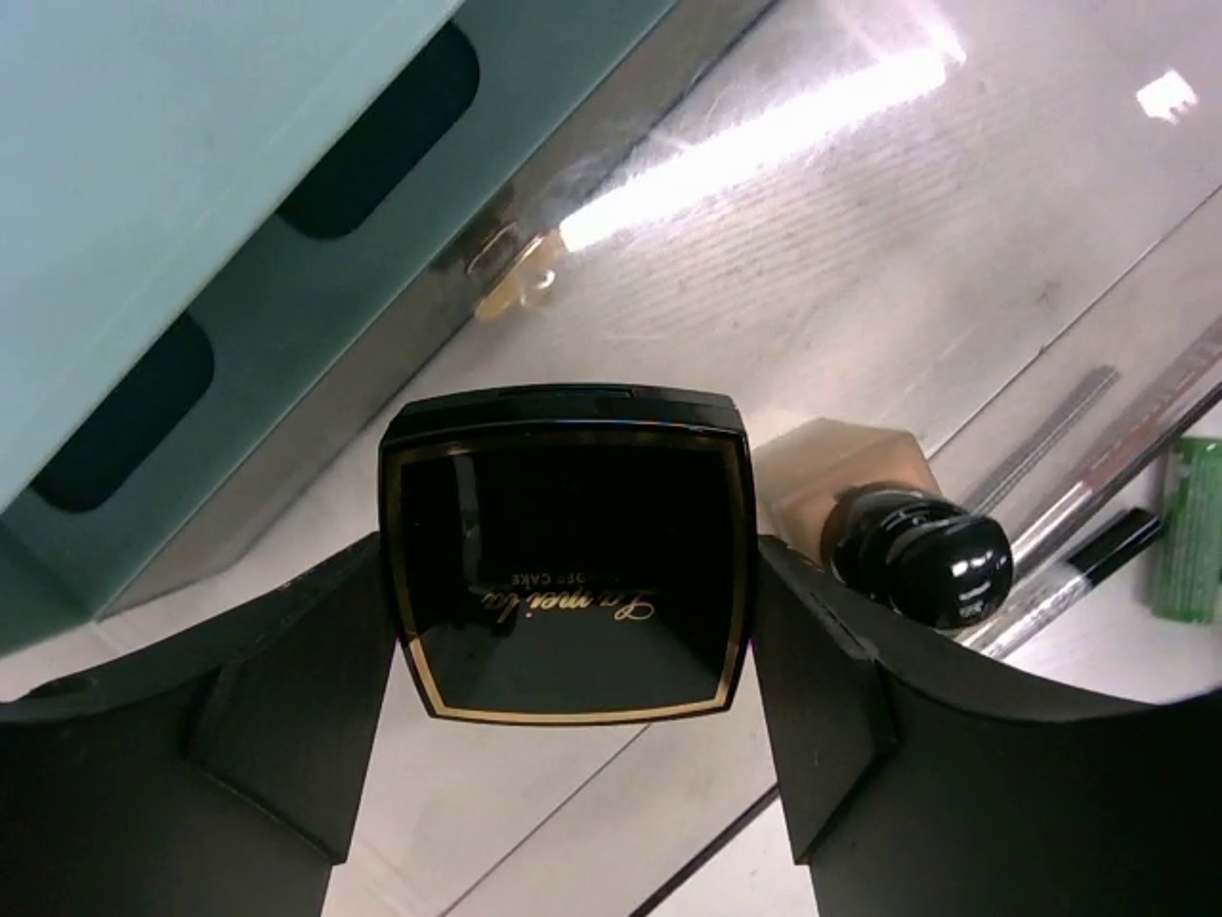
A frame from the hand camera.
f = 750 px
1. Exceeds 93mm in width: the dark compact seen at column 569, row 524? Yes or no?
no
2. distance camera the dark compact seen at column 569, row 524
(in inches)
5.0in
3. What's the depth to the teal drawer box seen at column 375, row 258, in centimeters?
20.4cm
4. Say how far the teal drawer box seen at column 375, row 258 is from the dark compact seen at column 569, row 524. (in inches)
4.6in
